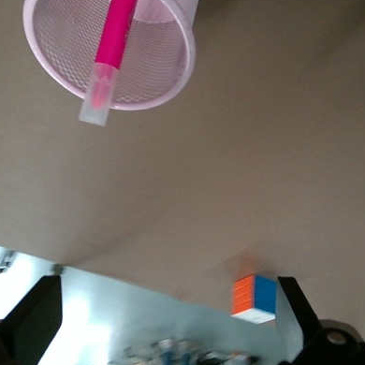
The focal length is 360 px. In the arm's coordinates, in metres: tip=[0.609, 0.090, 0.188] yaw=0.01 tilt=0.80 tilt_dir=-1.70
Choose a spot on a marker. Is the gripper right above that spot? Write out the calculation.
Marker: at (120, 21)
Spot straight below the gripper: (210, 41)
Offset right in the image ≈ -0.037 m
Offset up in the image ≈ 0.070 m
Image right, in the arm's axes = (cos(yaw), sin(yaw)) = (cos(0.01), sin(0.01)) = (1.000, 0.010)
Image up, in the arm's axes = (-sin(yaw), cos(yaw)) = (-0.010, 1.000)
Move = offset right * image right + offset up * image up = -0.037 * (1.000, 0.010) + 0.070 * (-0.010, 1.000) = (-0.038, 0.070) m
Goal = tip + move = (0.609, 0.090) + (-0.038, 0.070) = (0.571, 0.160) m
Distance to move = sqrt((-0.038)^2 + 0.070^2) = 0.080 m
Lined up (within 0.02 m)? 0.080 >= 0.02, so no
